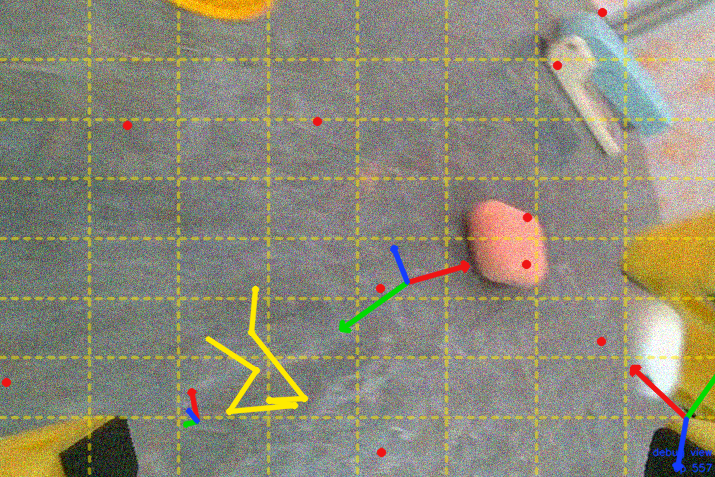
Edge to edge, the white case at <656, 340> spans 0.02 m.
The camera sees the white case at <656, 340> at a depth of 0.18 m.
